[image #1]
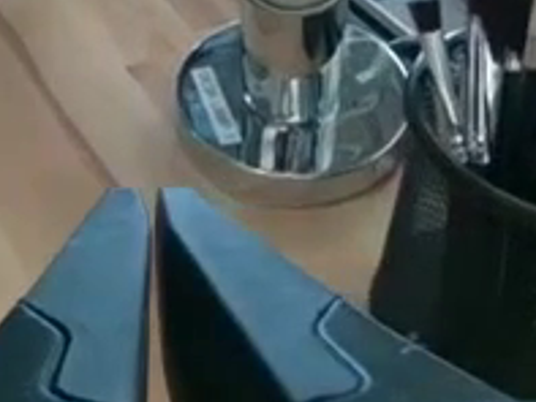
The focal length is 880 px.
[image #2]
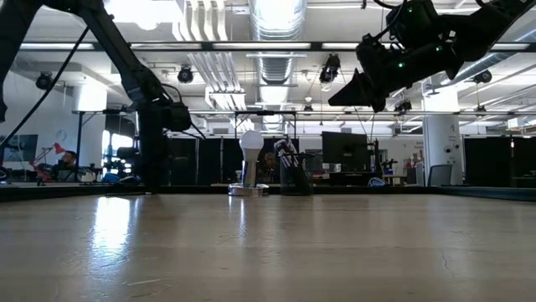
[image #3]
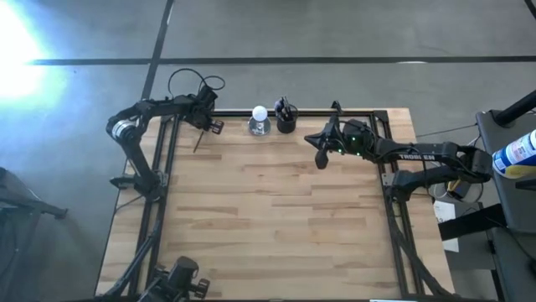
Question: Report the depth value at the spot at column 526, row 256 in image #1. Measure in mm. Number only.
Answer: 258

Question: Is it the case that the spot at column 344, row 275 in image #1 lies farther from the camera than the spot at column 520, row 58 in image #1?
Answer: Yes.

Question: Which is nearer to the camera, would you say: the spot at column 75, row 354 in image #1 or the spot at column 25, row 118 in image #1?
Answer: spot at column 75, row 354 in image #1

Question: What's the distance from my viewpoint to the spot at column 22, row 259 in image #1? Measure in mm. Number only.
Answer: 334

